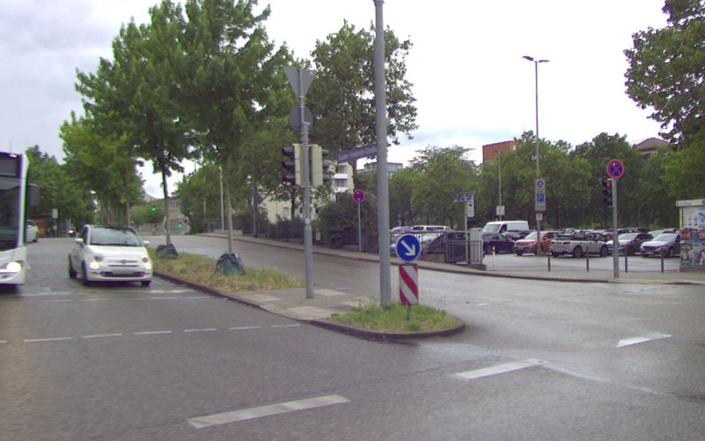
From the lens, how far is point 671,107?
932 inches

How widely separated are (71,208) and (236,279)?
70.6 m

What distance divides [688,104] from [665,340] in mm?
19629

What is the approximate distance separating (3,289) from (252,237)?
27531mm

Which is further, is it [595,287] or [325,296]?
[595,287]

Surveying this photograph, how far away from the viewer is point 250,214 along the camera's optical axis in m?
45.0

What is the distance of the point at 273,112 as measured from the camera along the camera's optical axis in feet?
51.7

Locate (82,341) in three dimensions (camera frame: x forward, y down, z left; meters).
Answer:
(7.76, 1.52, 3.53)

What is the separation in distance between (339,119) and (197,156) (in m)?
8.30

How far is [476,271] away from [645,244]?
70.8 feet

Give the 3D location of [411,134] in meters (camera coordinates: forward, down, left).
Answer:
(33.36, -4.63, -3.31)

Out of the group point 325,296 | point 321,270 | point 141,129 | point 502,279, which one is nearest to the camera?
point 325,296

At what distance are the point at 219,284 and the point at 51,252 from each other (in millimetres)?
16512

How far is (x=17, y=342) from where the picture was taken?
7568 millimetres

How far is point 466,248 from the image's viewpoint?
23595 mm

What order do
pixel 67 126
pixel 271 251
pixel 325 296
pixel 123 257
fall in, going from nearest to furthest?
pixel 325 296 < pixel 123 257 < pixel 67 126 < pixel 271 251

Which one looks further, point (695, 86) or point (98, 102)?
point (695, 86)

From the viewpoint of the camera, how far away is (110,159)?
26.7 metres

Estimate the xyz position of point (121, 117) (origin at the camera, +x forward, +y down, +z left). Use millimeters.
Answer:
(21467, -3530, 8280)

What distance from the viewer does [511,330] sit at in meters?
8.88

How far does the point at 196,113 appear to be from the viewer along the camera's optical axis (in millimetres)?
16297

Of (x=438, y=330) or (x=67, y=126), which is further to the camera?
(x=67, y=126)

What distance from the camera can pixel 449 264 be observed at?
2268cm
